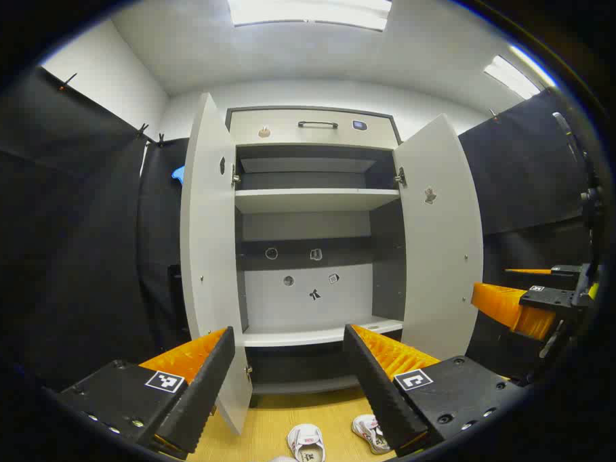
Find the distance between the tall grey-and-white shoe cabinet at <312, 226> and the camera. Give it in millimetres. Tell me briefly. In camera coordinates, the tall grey-and-white shoe cabinet at <312, 226> has a depth of 791 mm.
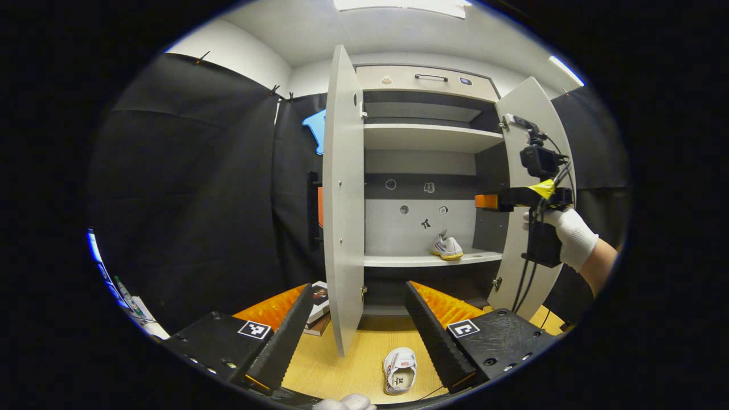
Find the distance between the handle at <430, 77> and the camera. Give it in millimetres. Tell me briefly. In camera coordinates, the handle at <430, 77> has a depth of 436 mm.
